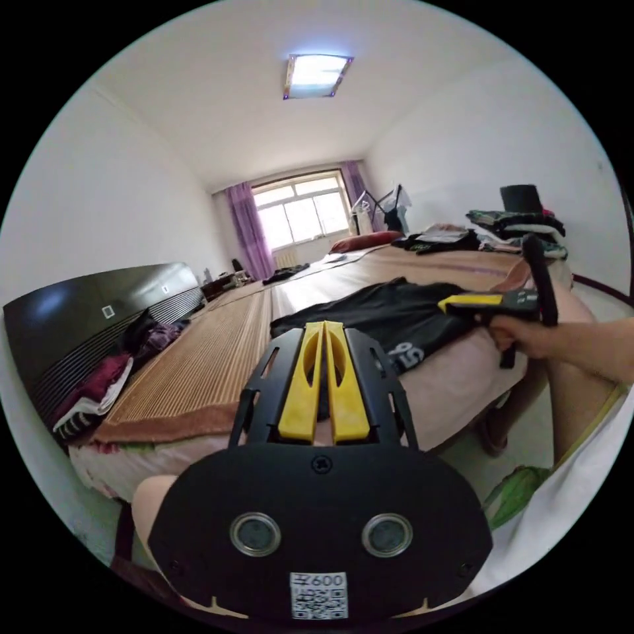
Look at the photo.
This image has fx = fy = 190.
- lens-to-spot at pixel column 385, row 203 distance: 5556 mm
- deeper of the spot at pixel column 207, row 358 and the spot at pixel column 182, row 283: The spot at pixel column 182, row 283
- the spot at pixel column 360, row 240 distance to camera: 3231 mm
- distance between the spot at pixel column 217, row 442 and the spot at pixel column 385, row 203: 7341 mm
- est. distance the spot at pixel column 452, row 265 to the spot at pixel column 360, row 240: 2475 mm
